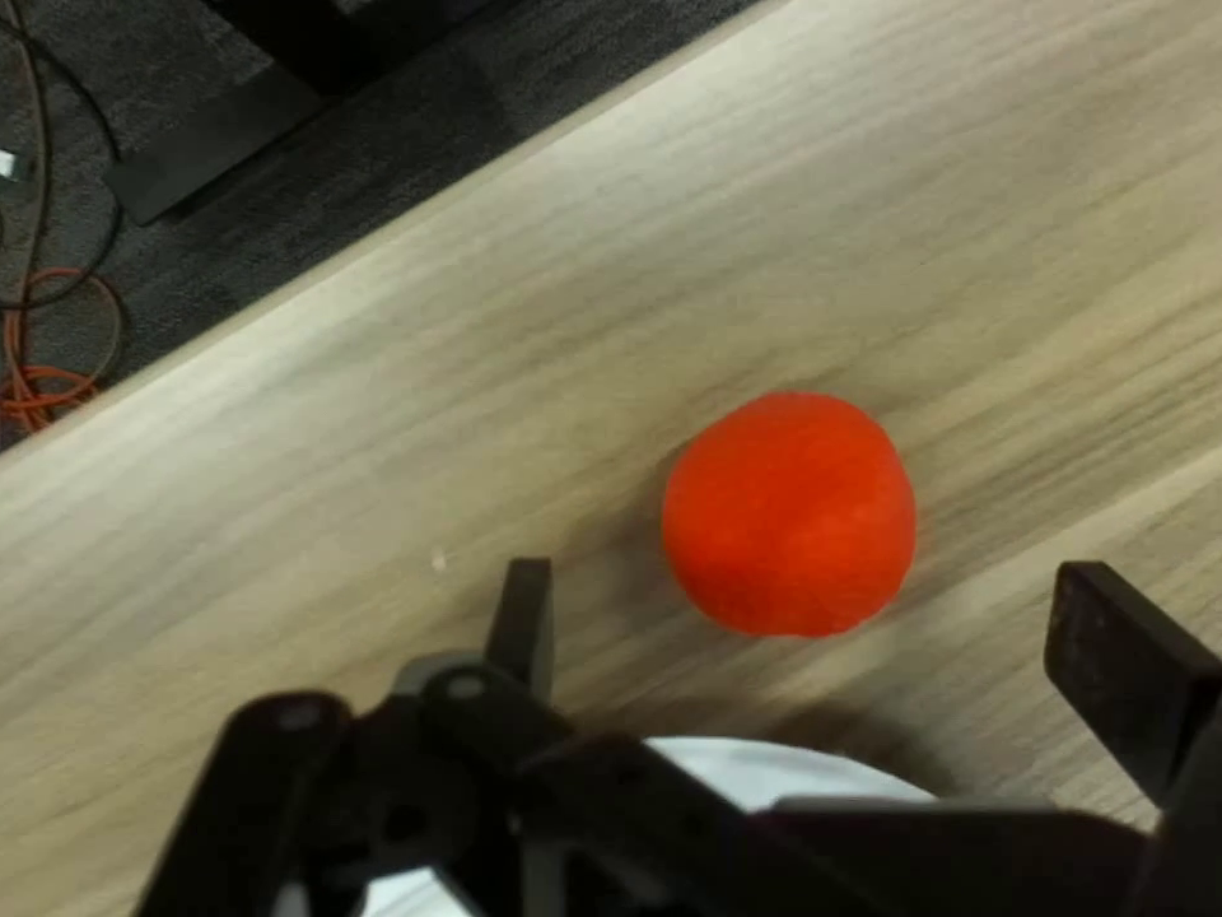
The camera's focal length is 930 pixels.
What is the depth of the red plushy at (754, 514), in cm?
15.7
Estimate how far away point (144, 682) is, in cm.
18.6
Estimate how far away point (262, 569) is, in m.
0.184
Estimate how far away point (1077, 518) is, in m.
0.199
